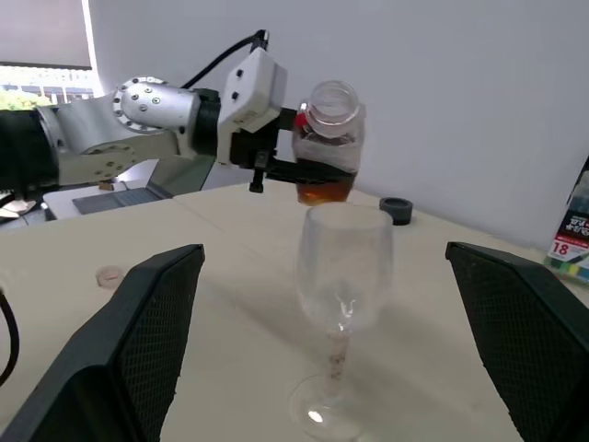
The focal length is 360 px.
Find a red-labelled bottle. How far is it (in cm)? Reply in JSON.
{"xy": [329, 143], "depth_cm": 27.9}
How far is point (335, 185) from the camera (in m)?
0.307
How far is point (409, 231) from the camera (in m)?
0.622
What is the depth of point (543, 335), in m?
0.065
